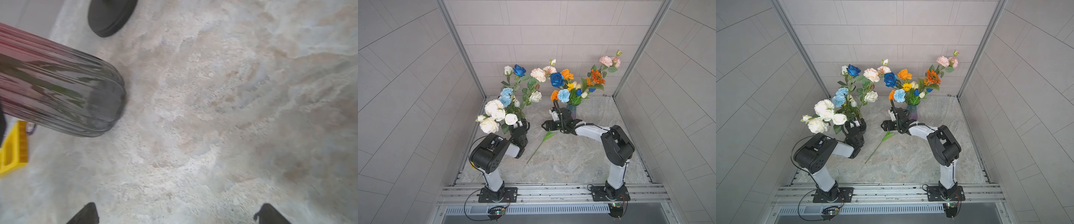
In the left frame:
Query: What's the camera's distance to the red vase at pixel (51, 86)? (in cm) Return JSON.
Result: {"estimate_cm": 19.0}
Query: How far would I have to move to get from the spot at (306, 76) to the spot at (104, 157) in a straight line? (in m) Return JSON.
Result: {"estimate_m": 0.259}
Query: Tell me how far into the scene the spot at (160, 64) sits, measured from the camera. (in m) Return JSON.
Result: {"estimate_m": 0.246}
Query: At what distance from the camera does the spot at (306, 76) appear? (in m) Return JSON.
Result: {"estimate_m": 0.157}
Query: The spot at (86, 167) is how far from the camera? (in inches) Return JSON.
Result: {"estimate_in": 11.0}
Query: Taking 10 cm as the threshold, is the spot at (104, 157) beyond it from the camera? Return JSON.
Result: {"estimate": true}
